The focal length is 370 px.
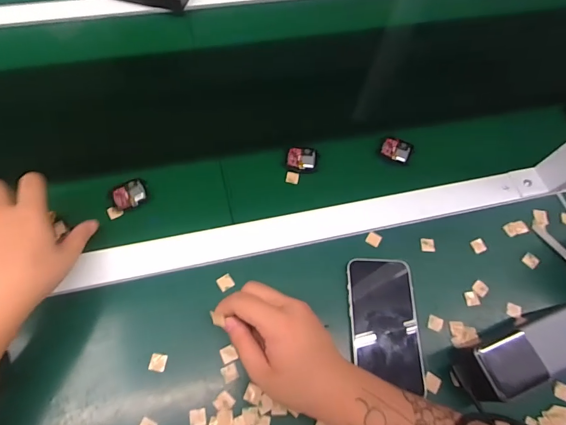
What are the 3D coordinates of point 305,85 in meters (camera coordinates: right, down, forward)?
(0.057, -0.336, 0.983)

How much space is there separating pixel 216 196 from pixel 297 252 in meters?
0.12

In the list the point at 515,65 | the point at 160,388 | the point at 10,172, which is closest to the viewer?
the point at 160,388

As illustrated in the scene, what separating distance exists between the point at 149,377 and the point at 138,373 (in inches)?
0.47

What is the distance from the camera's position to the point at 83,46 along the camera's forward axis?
566mm

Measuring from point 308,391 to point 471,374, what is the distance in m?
0.20

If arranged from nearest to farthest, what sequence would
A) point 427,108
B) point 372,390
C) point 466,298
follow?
1. point 372,390
2. point 466,298
3. point 427,108

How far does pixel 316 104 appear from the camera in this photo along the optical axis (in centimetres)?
99.3

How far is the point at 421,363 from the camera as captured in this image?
393 mm

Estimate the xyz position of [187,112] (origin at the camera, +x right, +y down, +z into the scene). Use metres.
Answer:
(-0.280, -0.291, 1.061)

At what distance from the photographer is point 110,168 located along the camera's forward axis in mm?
1036

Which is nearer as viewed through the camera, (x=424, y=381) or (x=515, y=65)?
(x=424, y=381)

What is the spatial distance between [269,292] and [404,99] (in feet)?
2.10

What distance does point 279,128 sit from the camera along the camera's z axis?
3.470ft

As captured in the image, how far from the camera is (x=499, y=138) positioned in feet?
1.97

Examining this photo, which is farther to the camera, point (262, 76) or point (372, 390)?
point (262, 76)

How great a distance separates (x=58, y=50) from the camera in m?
0.55

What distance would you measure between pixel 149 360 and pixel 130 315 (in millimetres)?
51

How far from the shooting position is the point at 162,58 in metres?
0.98

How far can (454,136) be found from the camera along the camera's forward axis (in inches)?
27.61

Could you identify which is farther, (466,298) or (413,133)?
(413,133)

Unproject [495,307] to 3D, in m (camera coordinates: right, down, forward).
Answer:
(0.244, 0.110, 0.439)

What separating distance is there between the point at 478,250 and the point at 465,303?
0.234ft
